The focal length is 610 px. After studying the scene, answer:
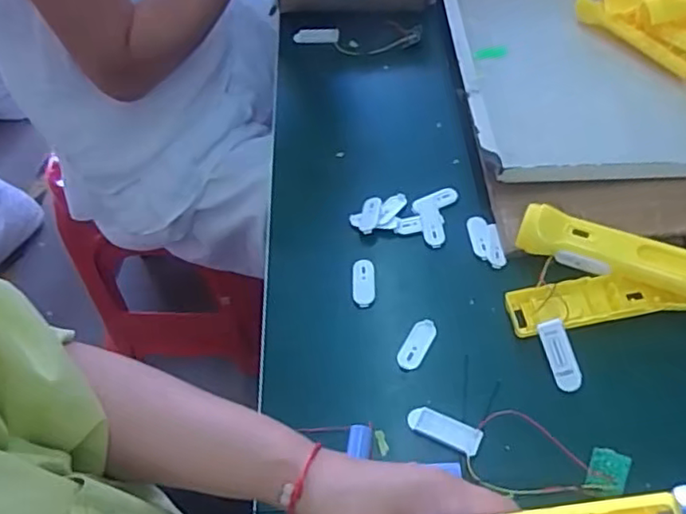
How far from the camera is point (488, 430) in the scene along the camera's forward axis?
1.551 feet

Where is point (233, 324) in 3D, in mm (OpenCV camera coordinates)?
(-204, 125, 1140)

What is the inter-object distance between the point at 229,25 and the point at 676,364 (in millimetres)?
753

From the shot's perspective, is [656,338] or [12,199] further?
[12,199]

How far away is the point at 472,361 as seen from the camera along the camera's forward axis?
515 mm

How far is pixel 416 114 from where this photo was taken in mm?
690

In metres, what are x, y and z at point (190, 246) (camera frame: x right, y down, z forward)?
(-0.225, -0.016, 0.910)

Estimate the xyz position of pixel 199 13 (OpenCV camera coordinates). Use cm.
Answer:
(-16.2, -27.6, 69.6)

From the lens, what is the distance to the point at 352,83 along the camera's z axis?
741 mm

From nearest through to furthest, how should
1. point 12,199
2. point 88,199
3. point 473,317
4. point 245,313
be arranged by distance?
point 473,317, point 88,199, point 245,313, point 12,199

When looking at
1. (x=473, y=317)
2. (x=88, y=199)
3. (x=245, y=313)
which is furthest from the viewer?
(x=245, y=313)

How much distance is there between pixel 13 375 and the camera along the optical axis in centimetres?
30.3

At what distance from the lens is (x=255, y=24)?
95.6 centimetres

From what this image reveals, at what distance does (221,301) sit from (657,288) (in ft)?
2.625

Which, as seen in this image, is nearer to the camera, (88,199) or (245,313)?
(88,199)

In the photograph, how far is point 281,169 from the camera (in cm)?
66.9

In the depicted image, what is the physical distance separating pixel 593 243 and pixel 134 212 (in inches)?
23.66

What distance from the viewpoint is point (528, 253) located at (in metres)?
0.550

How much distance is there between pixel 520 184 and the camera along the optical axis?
595 mm

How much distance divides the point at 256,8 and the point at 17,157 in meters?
1.068

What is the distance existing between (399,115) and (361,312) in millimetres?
260

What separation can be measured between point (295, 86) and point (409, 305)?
35.0cm

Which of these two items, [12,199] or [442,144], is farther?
[12,199]
